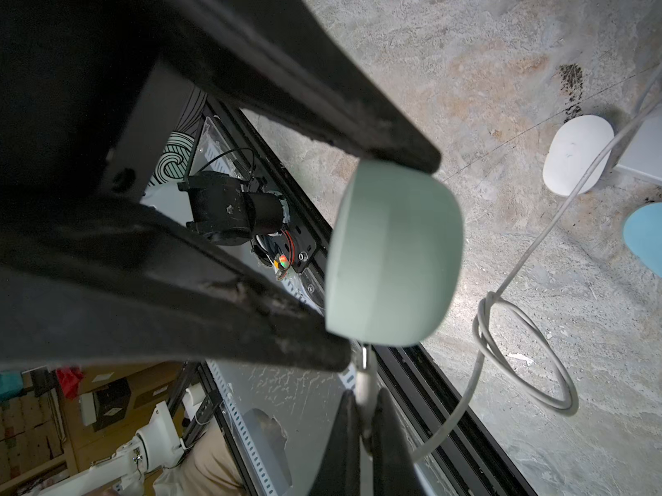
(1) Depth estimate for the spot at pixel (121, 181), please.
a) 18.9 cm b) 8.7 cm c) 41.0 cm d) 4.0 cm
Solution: b) 8.7 cm
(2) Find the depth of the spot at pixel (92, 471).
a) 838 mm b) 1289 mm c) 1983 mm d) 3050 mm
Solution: a) 838 mm
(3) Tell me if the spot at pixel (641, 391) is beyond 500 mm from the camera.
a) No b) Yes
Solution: a) No
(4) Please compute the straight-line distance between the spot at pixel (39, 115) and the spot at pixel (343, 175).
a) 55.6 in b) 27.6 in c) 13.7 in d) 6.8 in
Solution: c) 13.7 in
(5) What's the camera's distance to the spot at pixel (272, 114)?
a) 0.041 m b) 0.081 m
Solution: b) 0.081 m
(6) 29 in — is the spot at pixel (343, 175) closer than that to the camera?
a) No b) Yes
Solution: b) Yes
